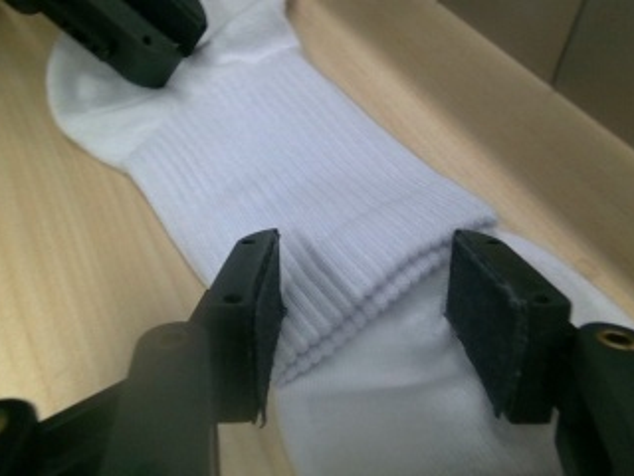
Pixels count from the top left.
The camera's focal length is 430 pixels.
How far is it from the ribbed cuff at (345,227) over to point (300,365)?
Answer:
Roughly 3.3 centimeters
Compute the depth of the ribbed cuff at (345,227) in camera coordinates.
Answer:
Roughly 10.1 centimeters
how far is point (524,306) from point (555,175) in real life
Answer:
Roughly 7.4 centimeters
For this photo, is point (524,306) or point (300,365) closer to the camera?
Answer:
Point (524,306)
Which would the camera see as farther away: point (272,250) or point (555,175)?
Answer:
Point (555,175)
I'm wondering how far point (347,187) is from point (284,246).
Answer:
Roughly 2.4 centimeters
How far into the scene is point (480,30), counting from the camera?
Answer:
Roughly 14.7 centimeters
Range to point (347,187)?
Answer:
Roughly 11.4 centimeters
